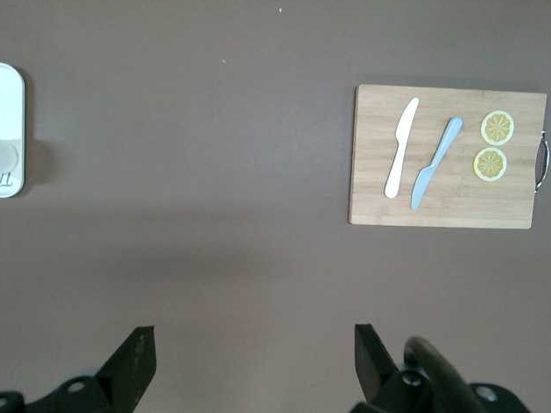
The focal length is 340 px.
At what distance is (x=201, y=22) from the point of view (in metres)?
0.561

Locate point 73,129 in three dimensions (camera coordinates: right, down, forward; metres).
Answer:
(-0.344, -0.132, 0.572)

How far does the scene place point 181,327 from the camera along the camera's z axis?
0.615 meters

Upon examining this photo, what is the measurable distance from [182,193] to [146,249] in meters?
0.119

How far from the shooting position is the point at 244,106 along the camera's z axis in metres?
0.578

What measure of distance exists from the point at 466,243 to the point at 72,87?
0.743 meters

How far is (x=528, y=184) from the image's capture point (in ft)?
1.954

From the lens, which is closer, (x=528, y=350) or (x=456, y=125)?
(x=456, y=125)

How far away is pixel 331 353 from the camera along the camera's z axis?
629 millimetres

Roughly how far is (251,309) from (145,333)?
1.616ft

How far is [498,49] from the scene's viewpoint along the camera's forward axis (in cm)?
58.0

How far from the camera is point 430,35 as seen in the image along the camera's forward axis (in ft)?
1.885

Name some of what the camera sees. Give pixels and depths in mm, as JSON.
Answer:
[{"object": "cup", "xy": [5, 156], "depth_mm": 569}]

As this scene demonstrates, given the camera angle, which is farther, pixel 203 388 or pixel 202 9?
pixel 203 388

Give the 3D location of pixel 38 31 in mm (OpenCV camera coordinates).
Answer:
(-390, -287, 554)

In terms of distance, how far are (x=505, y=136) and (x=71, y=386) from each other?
27.31 inches

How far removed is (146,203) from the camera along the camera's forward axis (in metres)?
0.590
